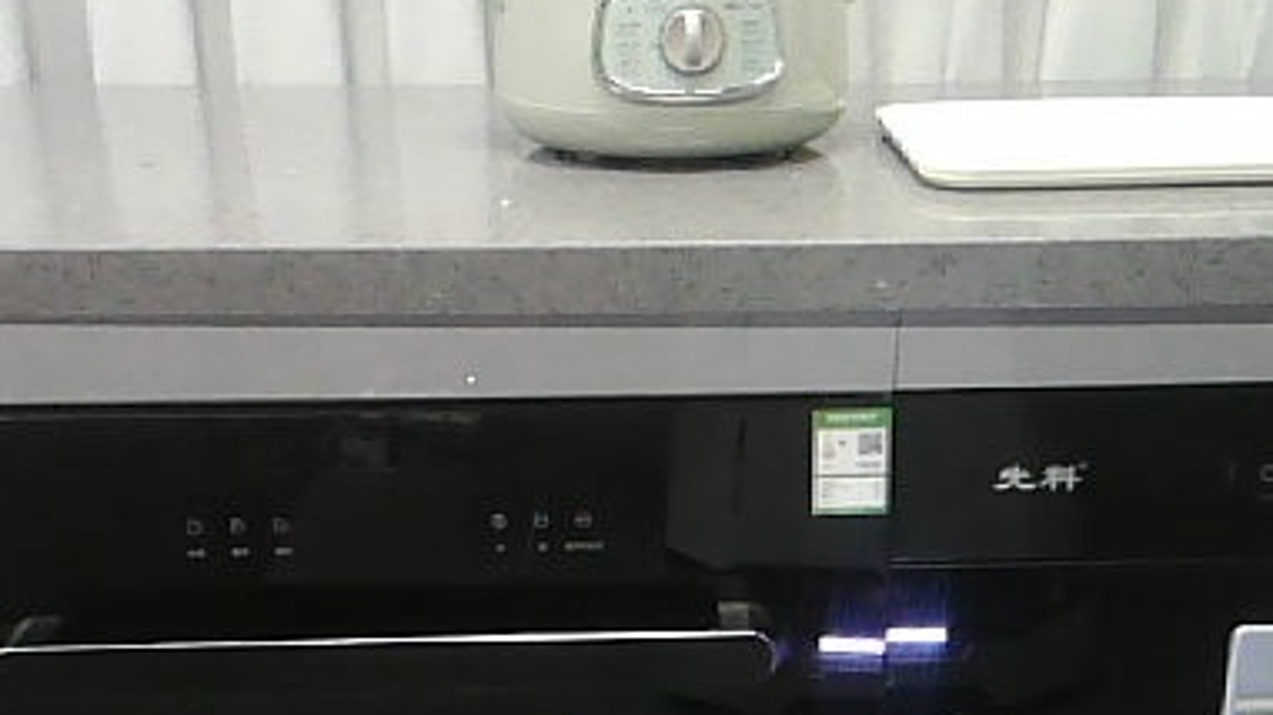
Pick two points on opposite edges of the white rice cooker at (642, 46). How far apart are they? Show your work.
True size ≈ 23.6 cm
Edge pixels: (492, 46), (846, 46)
Apparent size = 846 - 492 = 354 px
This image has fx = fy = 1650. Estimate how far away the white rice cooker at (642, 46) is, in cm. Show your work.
Distance from the camera = focal length × true size / apparent size = 1650 × 23.6 / 354 = 110.0 cm
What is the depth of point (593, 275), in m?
0.90
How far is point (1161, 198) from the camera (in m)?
0.98
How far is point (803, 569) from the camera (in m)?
0.98
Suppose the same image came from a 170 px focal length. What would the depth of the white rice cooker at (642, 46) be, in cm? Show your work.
Distance from the camera = focal length × true size / apparent size = 170 × 23.6 / 354 = 11.3 cm
